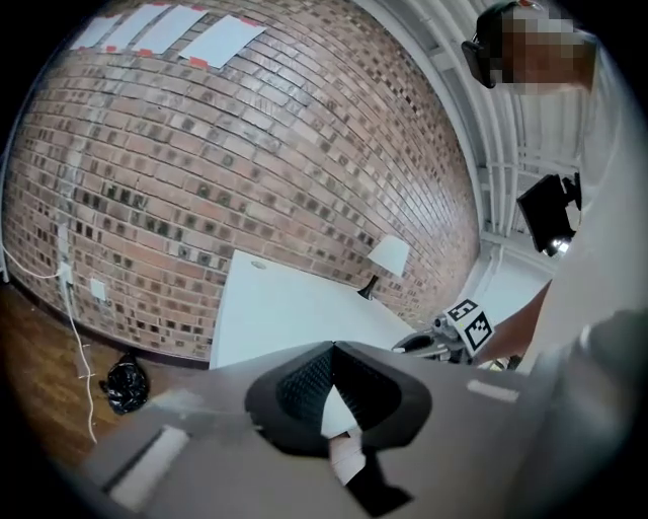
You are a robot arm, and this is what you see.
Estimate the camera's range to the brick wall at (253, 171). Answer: 18.4 inches
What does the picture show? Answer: A fisheye view from a gripper shows a room with a curved-looking brick wall, a white table with a lamp, and a person whose face is blurred.
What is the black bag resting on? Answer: The wooden floor.
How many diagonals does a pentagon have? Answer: Five.
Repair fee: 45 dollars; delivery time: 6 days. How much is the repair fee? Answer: The repair fee is 45 dollars.
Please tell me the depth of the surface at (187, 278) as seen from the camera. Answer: 18.8 inches
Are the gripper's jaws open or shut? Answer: Their tips look shut together.
